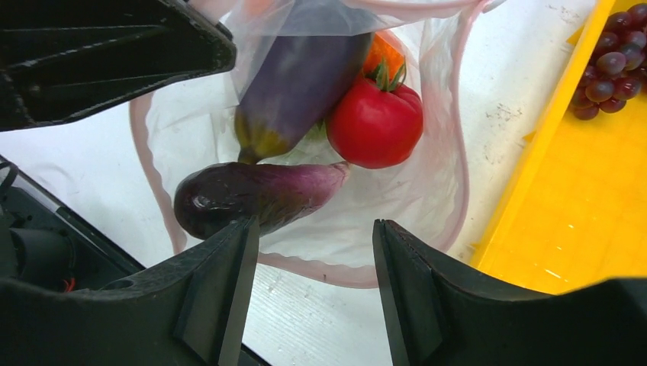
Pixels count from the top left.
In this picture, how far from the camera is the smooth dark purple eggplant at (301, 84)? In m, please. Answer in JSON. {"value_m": 0.205}
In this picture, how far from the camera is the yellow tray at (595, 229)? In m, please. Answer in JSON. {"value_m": 0.324}
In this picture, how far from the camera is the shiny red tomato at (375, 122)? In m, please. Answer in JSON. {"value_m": 0.240}
